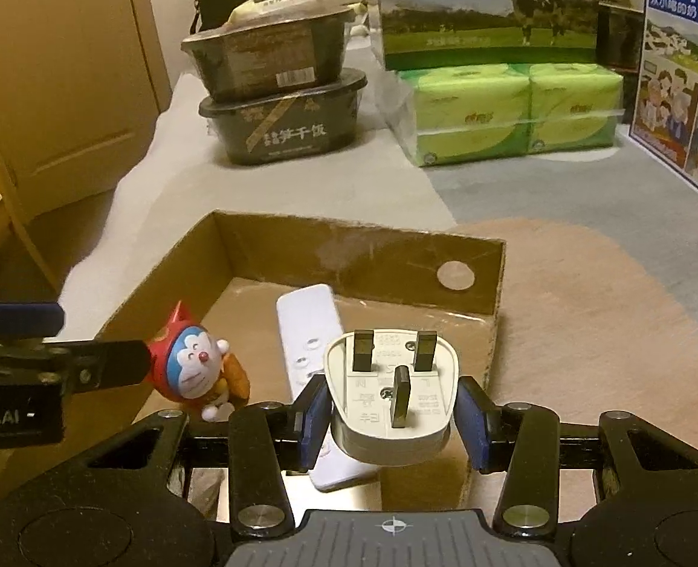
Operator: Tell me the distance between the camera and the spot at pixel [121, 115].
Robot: The camera sees the spot at pixel [121, 115] at a depth of 153.3 cm.
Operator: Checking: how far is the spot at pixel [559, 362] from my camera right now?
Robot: The picture puts the spot at pixel [559, 362] at a depth of 26.3 cm.
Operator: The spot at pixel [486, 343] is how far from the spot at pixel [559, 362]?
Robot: The segment joining the spot at pixel [559, 362] and the spot at pixel [486, 343] has a length of 4.9 cm.
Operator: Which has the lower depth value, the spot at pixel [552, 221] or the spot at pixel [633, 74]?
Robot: Checking the spot at pixel [552, 221] against the spot at pixel [633, 74], the one with less depth is the spot at pixel [552, 221].
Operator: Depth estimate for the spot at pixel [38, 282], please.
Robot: The camera is separated from the spot at pixel [38, 282] by 110.9 cm.
